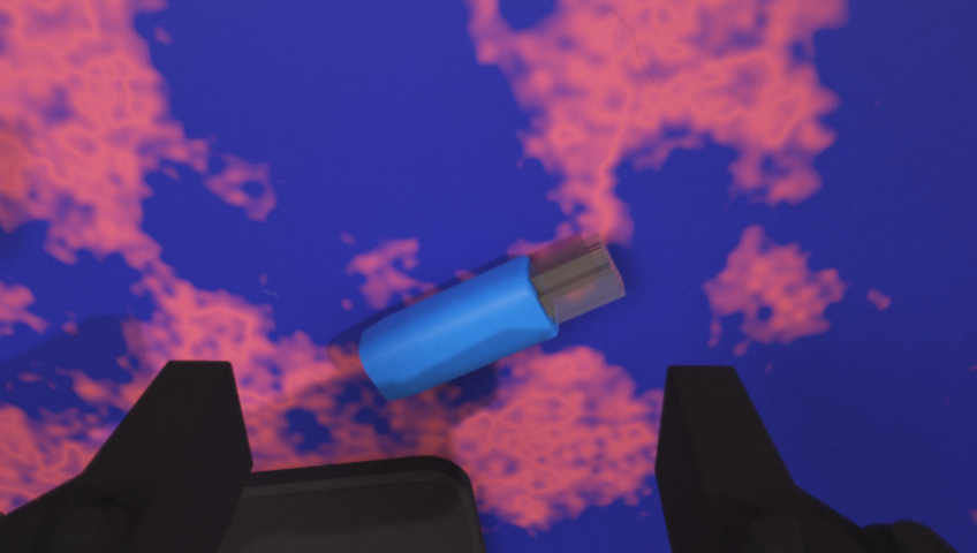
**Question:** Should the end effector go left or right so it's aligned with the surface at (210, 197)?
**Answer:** left

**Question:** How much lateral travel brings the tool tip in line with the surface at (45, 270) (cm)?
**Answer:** left 8.8cm

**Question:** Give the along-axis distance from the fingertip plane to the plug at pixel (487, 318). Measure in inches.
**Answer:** 1.3in

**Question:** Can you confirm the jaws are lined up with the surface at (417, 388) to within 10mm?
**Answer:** no

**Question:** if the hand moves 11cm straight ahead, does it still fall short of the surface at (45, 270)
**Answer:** no

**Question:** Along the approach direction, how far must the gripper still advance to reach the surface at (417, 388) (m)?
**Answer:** 0.032m

